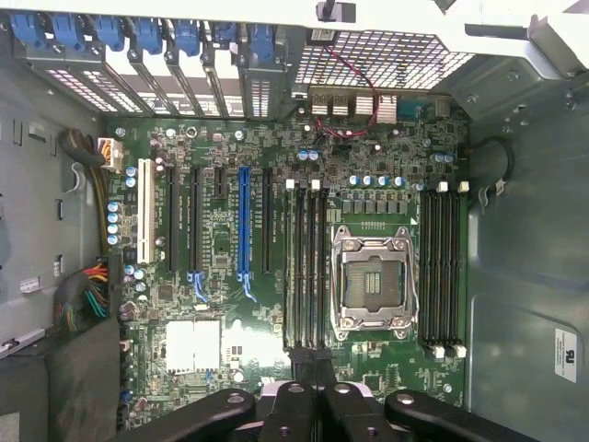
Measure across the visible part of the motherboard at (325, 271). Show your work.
Physical size ≈ 30.4 cm
Edge pixels: (125, 272), (465, 271)
Size in the image = sqrt((465 - 125)^2 + (272 - 271)^2) = 340 px
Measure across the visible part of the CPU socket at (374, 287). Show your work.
Physical size ≈ 8.3 cm
Edge pixels: (374, 238), (374, 330)
Size in the image = 330 - 238 = 92 px
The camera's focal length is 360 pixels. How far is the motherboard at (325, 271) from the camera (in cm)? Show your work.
Depth = focal length * physical size / size in the image = 360 * 30.4 / 340 = 32.2 cm
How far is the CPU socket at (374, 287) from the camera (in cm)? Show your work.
Depth = focal length * physical size / size in the image = 360 * 8.3 / 92 = 32.5 cm
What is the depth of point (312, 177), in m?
0.32
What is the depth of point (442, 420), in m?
0.08
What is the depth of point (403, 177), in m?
0.33
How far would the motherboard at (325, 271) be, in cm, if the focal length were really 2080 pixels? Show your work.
Depth = focal length * physical size / size in the image = 2080 * 30.4 / 340 = 186.0 cm
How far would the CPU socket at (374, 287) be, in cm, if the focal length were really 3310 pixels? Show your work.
Depth = focal length * physical size / size in the image = 3310 * 8.3 / 92 = 298.6 cm
